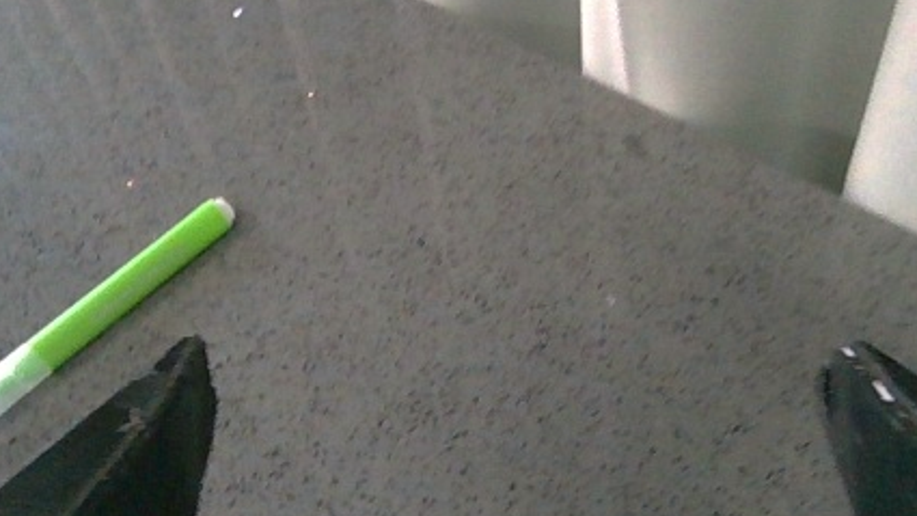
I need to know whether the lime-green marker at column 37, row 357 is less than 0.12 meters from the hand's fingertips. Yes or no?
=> No.
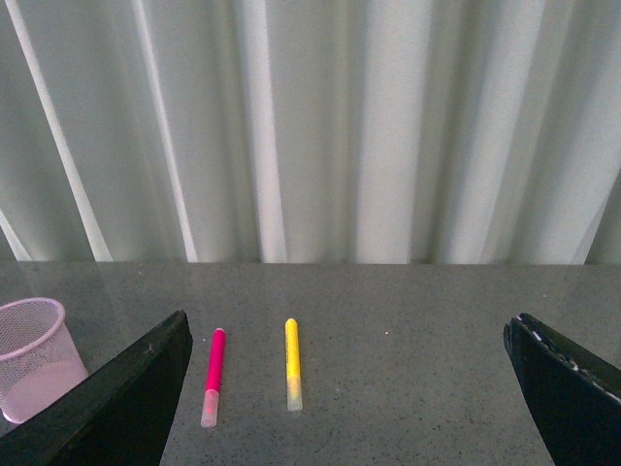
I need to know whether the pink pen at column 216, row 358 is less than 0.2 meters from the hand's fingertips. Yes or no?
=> No.
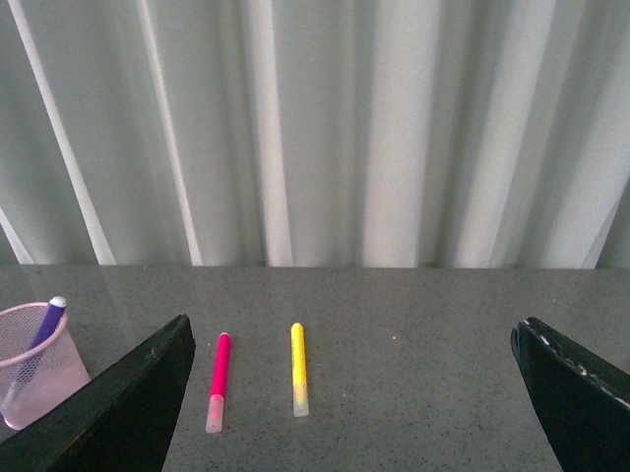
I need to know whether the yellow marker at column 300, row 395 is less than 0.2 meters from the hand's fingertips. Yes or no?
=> No.
